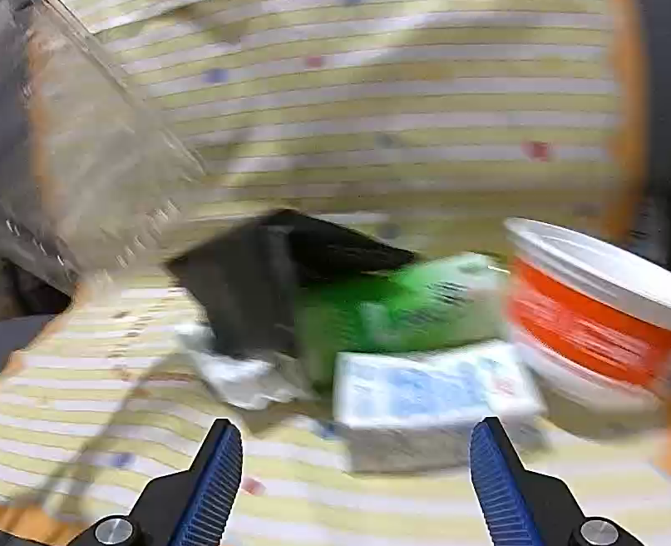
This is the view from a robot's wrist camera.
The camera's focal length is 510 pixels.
> How far does the point at (595,499) lie from the point of view of this shot? Roughly is fine.
Estimated at 9 inches.
> Does the camera see the green carton seen at (397,310) from a shorter distance than the orange noodle cup seen at (606,327)? Reply YES or NO.
NO
> Find the distance between the black tray seen at (263,285) and the camera. Roughly is fine.
Depth: 11 inches.
> Estimate the camera's range to the yellow striped cloth seen at (390,68). Roughly is fine.
About 15 inches from the camera.
